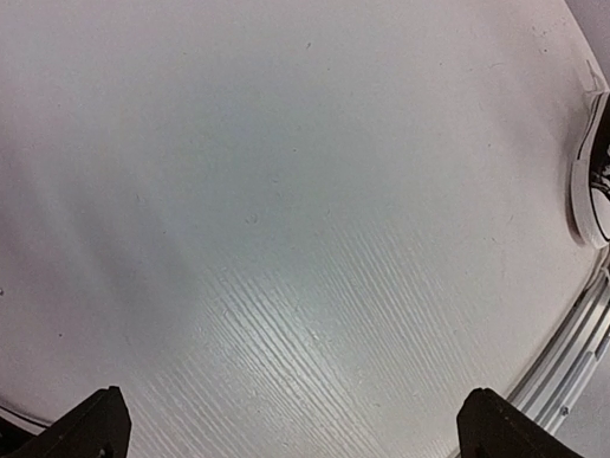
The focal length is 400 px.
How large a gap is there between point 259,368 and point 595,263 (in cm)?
43.7

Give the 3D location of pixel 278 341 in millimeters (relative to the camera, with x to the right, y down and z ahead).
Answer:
(-18, 76, 265)

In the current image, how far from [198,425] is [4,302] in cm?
14.9

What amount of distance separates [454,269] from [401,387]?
4.27 inches

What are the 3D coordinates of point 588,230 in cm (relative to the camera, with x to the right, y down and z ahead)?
(32.2, 0.5, 38.1)

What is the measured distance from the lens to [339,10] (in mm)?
305

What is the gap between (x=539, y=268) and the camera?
37.4 centimetres

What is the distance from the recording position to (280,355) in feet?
0.871

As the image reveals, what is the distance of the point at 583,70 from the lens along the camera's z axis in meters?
0.457

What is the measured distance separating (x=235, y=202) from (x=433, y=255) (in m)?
0.165

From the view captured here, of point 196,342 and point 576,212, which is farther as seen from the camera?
point 576,212

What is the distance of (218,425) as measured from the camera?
24.5cm

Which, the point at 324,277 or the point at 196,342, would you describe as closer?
the point at 196,342

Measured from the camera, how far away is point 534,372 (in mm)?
357

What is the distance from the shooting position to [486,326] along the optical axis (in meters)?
0.338

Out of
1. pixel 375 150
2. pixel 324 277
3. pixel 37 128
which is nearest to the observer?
pixel 37 128

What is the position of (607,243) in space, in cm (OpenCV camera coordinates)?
(35.5, 2.1, 38.2)

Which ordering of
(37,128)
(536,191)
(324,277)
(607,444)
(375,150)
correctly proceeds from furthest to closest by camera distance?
1. (607,444)
2. (536,191)
3. (375,150)
4. (324,277)
5. (37,128)

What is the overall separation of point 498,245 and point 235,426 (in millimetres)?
276

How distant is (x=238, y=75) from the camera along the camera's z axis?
0.269 meters

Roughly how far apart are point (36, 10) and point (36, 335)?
0.225 m

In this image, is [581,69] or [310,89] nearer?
[310,89]

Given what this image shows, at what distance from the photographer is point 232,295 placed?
0.257 m
